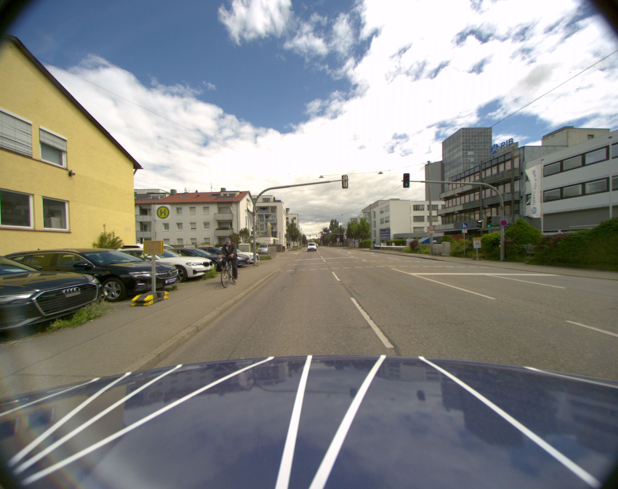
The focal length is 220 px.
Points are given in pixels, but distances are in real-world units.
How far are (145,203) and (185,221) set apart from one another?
21.8 ft

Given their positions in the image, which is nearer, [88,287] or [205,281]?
[88,287]

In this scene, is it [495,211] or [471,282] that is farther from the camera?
[495,211]

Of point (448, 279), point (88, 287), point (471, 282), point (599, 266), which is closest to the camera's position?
point (88, 287)

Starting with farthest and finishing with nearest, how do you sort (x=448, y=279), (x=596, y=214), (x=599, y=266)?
(x=596, y=214), (x=599, y=266), (x=448, y=279)

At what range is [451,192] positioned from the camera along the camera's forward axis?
46.8 metres

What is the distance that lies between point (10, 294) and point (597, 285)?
54.2 feet

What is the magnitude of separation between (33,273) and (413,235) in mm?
68831

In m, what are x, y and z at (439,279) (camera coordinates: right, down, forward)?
(5.72, 1.43, 9.61)

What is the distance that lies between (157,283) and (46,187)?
34.2ft

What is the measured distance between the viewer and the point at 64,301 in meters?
3.88

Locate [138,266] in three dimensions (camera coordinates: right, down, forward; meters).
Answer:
(-5.57, 0.63, 7.02)

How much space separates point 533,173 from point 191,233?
43155 millimetres

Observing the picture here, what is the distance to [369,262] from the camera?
59.5 feet

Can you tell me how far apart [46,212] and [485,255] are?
2849 centimetres

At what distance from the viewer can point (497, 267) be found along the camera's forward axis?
13.8 metres

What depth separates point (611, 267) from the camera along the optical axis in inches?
394

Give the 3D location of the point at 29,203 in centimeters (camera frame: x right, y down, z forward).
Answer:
(-1301, -200, 1005)

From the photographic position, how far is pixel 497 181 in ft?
118

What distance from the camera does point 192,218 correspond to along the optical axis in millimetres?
37431

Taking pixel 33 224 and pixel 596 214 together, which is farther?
pixel 596 214

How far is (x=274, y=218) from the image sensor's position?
7421cm

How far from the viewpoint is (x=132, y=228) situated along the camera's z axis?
1618 centimetres
